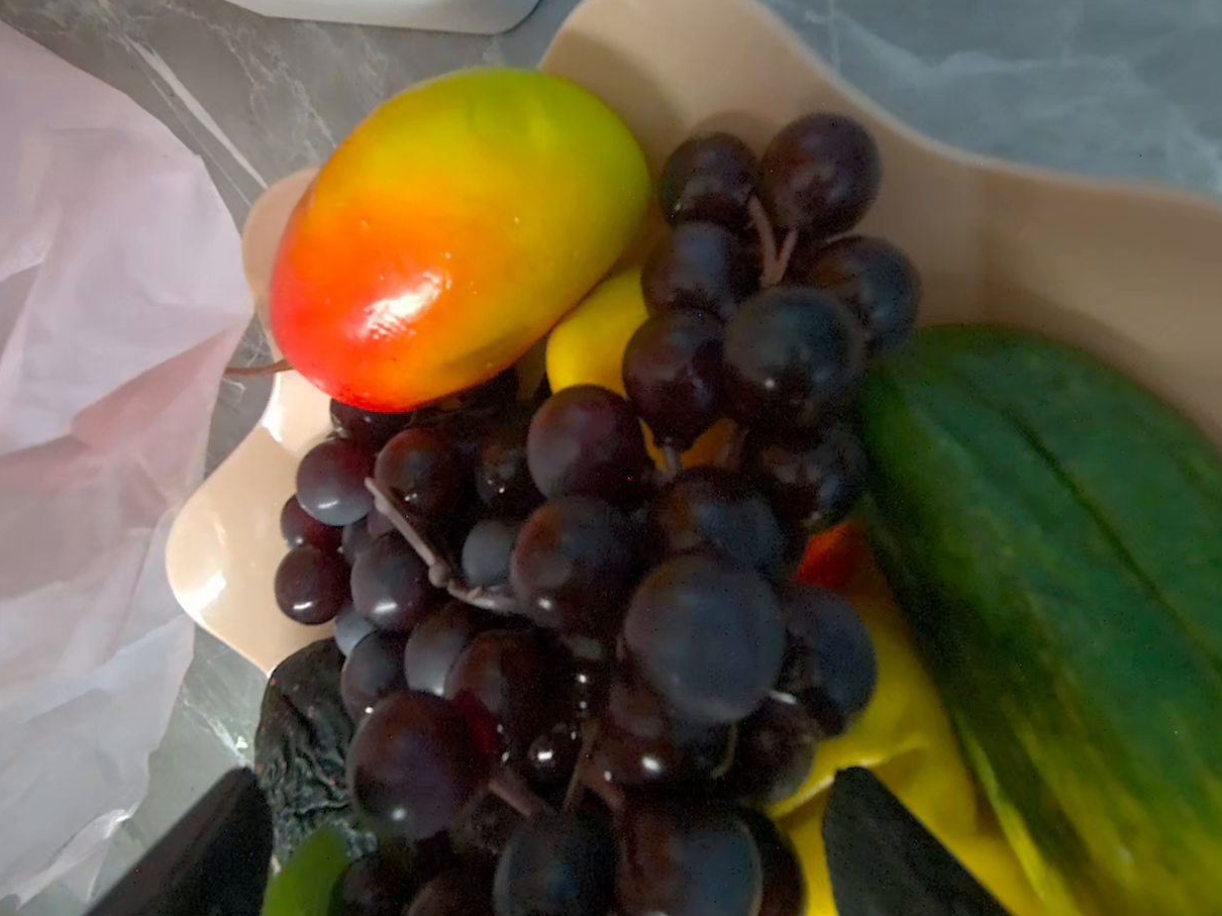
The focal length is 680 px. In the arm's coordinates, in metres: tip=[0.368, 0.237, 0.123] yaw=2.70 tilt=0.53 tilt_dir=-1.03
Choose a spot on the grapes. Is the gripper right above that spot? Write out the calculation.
Grapes: pixel (586, 613)
Where the gripper would land: (562, 808)
Error right in the picture ≈ 0.001 m
Error up in the picture ≈ 0.027 m
Picture right, in the arm's axes = (cos(yaw), sin(yaw)) = (cos(2.70), sin(2.70)) = (-0.904, 0.427)
Picture up, in the arm's axes = (-sin(yaw), cos(yaw)) = (-0.427, -0.904)
Move = error right × picture right + error up × picture up = 0.001 × (-0.904, 0.427) + 0.027 × (-0.427, -0.904) = (-0.012, -0.024) m
Goal = tip + move = (0.368, 0.237) + (-0.012, -0.024) = (0.356, 0.213) m
Length of the move = √((-0.012)² + (-0.024)²) = 0.027 m
Lined up (within 0.02 m)? 0.027 ≥ 0.02, so no
